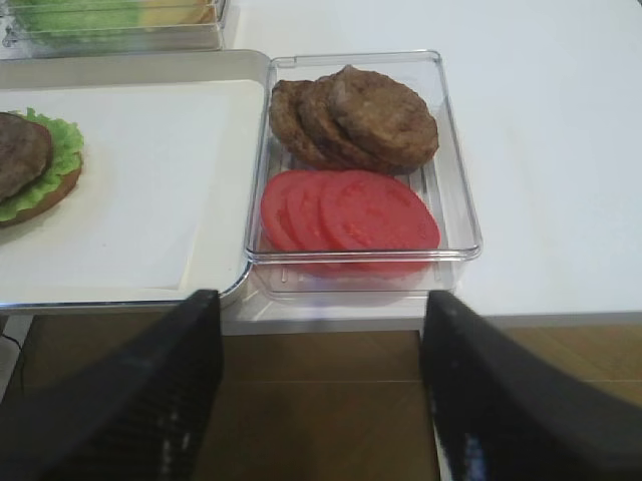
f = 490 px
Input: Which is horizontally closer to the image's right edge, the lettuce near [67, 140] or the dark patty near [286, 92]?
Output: the dark patty
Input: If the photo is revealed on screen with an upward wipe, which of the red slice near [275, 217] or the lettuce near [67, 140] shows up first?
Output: the red slice
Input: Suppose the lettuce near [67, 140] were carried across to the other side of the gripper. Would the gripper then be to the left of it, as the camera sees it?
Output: yes
